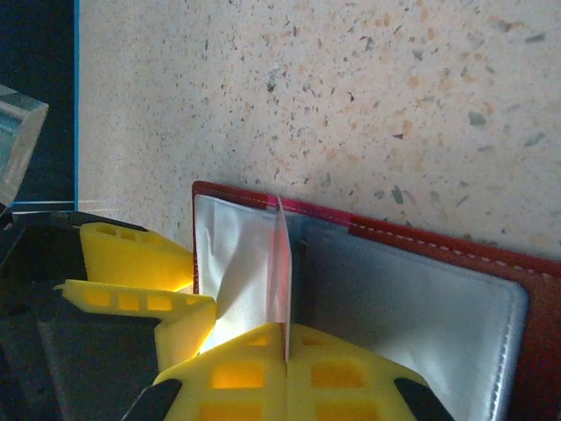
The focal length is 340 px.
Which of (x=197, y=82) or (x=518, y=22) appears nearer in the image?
(x=518, y=22)

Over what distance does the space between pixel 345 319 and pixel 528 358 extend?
0.048 m

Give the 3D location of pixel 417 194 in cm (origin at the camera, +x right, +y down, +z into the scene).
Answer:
(3.5, -0.5, 8.9)

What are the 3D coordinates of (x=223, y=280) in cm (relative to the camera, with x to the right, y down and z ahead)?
(-2.7, 3.0, 15.6)

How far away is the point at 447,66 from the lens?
0.082 metres

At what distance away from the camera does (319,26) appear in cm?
11.4

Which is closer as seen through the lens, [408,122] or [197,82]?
[408,122]

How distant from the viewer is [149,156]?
0.833 feet

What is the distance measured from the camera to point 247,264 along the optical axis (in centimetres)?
14.1

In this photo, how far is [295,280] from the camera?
0.405 ft

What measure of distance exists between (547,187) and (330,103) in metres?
0.066

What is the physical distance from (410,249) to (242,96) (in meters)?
0.102

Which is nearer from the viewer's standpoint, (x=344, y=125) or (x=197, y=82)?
(x=344, y=125)

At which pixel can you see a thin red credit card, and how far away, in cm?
[280,263], 11.9 cm

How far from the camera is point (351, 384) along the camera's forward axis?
2.78 inches

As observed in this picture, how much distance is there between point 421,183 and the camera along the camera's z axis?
8.9 cm

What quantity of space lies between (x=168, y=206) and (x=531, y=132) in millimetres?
203

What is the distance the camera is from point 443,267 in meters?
0.081
